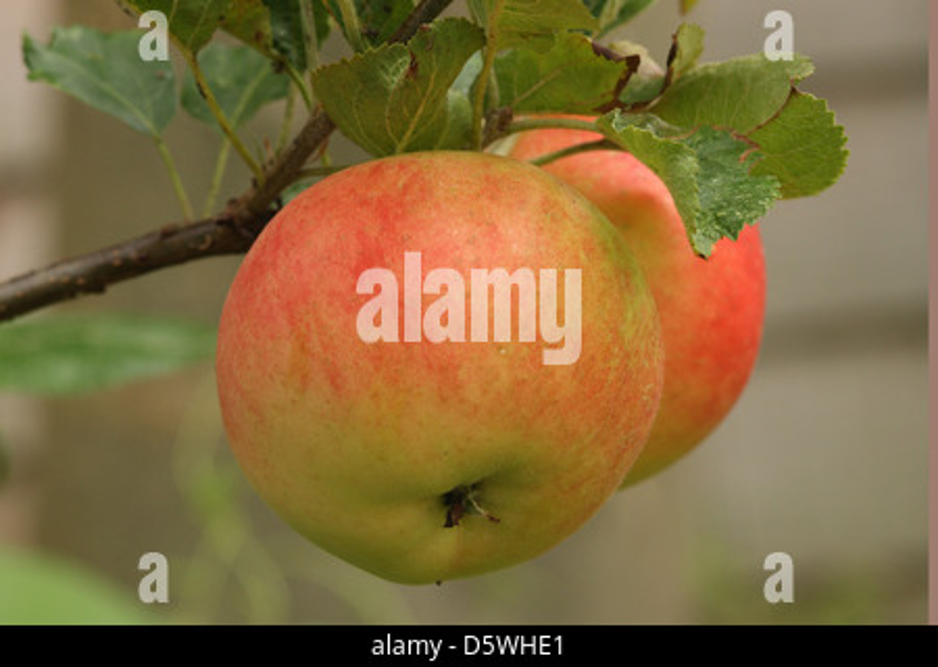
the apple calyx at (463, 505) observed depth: 0.296m
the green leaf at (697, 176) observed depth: 0.284m
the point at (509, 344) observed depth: 0.274m
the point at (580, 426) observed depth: 0.283m
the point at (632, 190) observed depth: 0.335m
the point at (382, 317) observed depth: 0.271m
